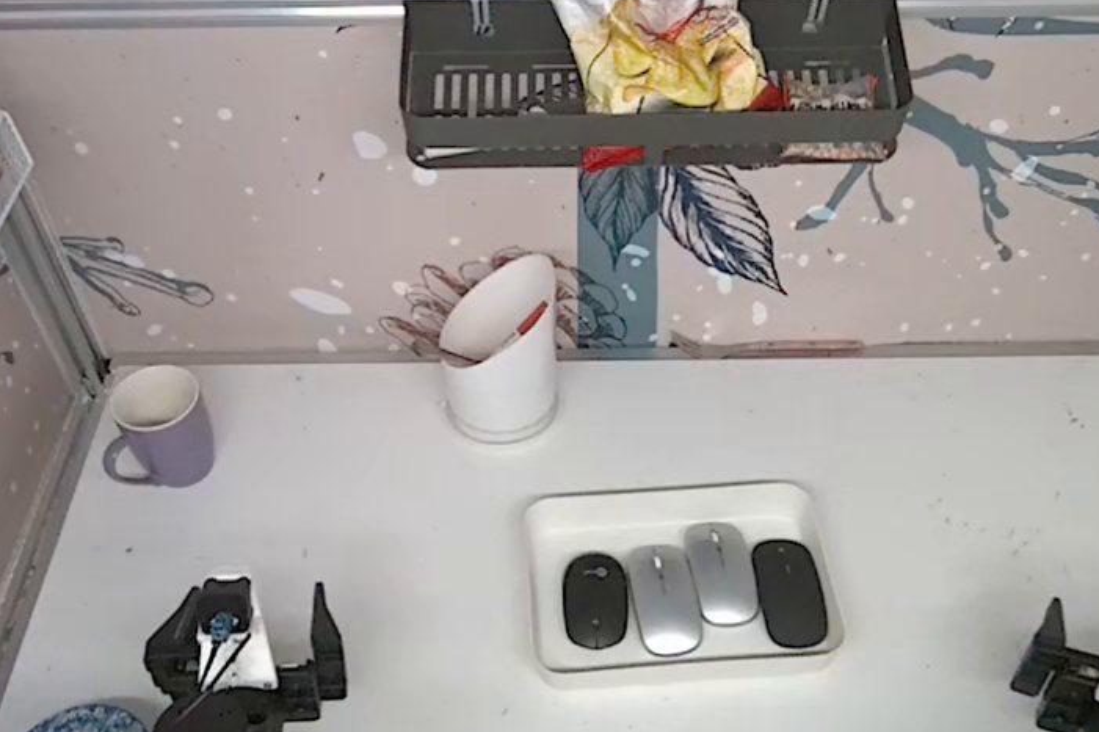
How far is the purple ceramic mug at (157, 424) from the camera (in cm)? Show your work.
Endpoints: (157, 364), (157, 485)
Physical size ≈ 11.5 cm
Size in pixels = 485 − 364 = 121 px
Focal length ≈ 1140 px
Depth = focal length × physical size ÷ size in pixels = 1140 × 11.5 ÷ 121 = 108.3 cm
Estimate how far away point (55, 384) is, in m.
1.237
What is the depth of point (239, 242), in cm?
116.4
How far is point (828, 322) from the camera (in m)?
1.249
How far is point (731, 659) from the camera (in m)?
0.972
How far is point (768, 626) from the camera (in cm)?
99.8
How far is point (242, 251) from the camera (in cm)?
116.9
